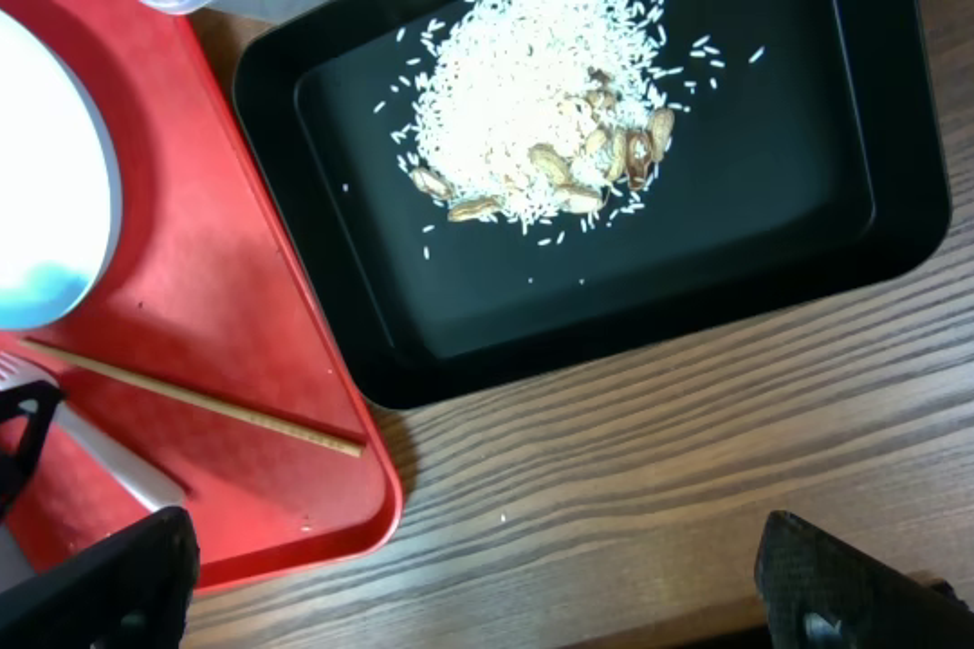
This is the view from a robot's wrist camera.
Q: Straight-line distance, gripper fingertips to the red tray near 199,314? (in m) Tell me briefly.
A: approx 0.303m
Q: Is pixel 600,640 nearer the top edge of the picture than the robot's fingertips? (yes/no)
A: No.
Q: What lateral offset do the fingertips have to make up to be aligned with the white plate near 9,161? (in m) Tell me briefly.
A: 0.274m left to line up with the white plate near 9,161.
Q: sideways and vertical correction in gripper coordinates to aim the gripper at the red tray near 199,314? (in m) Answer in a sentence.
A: To line the gripper up with the red tray near 199,314 in its own frame, it should move 0.166m left and 0.068m down.
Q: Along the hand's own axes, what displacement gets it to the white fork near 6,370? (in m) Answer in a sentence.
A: The fingertips will meet the white fork near 6,370 after a gripper-frame move of 0.314m left, 0.118m down and 0.264m forward.
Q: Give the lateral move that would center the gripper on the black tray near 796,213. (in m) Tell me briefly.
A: Something like 0.148m right.
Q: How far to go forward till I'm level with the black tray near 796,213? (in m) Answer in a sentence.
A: The black tray near 796,213 is 0.198m ahead.
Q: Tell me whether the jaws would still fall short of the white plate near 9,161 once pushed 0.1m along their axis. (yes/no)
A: yes
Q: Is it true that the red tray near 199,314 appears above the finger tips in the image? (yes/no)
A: Yes.
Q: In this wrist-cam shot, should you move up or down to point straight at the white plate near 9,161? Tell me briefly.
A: In the picture, up.
